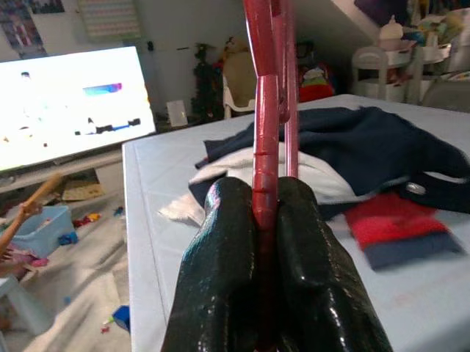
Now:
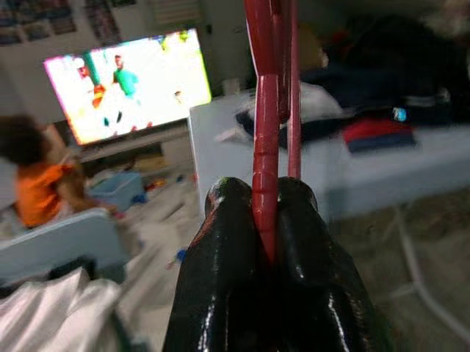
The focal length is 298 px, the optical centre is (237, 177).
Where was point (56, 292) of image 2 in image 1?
out of view
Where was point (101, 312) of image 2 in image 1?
out of view
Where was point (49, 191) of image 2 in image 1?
out of view
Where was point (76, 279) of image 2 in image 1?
out of view
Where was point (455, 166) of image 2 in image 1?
out of view
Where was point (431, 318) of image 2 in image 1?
out of view
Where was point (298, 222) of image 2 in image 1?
on the gripper
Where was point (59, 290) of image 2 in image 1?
out of view
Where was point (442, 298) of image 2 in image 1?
out of view
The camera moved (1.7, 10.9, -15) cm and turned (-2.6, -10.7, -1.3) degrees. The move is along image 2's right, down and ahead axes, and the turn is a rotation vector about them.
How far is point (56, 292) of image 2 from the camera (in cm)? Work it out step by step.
Same point in image 1: out of view, so can't triangulate
Depth by eye ≈ 42.5 cm
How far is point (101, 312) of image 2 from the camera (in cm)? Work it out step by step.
Same point in image 1: out of view, so can't triangulate
Depth by eye ≈ 39.3 cm
